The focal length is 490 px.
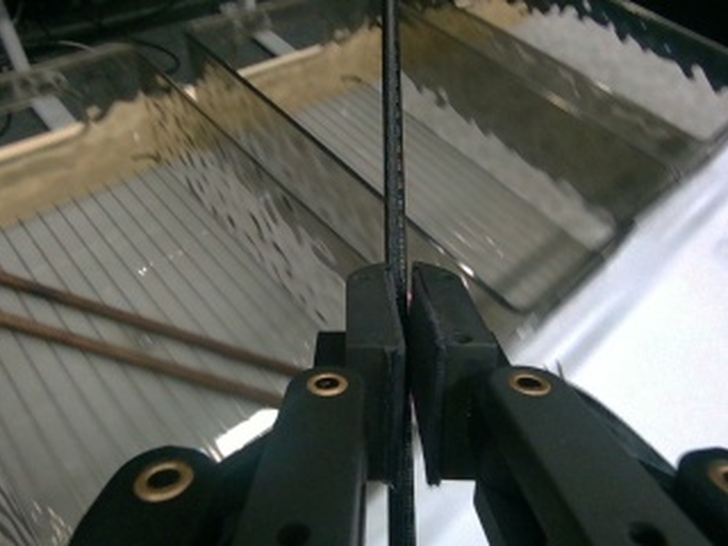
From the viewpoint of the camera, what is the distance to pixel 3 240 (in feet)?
0.869

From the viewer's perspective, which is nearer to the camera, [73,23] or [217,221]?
[217,221]

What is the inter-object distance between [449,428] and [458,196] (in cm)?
28.0

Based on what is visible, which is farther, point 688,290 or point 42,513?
point 688,290

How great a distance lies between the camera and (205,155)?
10.42 inches

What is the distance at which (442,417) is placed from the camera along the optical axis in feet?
0.258

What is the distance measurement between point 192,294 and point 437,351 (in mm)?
212

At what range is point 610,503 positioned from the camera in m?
0.051

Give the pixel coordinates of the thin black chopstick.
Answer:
(392, 149)

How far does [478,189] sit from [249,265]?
0.564 ft

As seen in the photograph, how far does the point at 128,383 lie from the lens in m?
0.228

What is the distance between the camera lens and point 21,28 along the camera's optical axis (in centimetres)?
144.3

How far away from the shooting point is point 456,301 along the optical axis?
88mm

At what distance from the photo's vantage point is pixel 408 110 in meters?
0.394

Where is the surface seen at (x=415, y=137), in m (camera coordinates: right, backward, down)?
(0.039, -0.378, -0.104)

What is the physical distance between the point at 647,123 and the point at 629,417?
0.174 meters

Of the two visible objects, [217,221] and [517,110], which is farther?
[517,110]

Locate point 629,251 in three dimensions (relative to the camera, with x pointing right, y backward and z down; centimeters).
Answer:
(18.0, -33.8, -1.5)
